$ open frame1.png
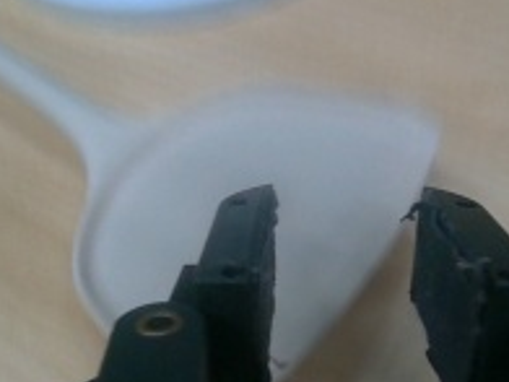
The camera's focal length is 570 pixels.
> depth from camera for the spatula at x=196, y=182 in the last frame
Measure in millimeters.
197 millimetres.
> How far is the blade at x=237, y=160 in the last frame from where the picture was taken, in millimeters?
199 millimetres.
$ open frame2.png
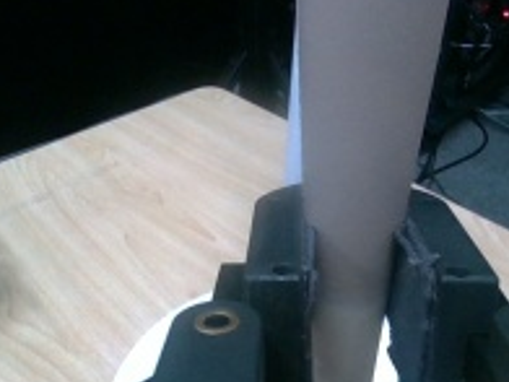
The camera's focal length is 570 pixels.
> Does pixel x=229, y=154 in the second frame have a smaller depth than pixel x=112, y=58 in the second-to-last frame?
No.
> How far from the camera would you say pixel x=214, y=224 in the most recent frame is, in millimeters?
497 millimetres.
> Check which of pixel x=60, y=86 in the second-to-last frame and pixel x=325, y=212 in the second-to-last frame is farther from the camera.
Pixel x=60, y=86 in the second-to-last frame.
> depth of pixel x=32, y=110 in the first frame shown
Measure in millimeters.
229 millimetres.
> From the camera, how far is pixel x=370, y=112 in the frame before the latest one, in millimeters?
202 millimetres.
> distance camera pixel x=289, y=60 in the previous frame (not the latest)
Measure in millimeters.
228 millimetres.
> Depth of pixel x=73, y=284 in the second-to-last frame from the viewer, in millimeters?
184 millimetres.
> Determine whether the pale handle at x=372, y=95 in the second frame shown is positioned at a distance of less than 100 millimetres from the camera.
Yes.
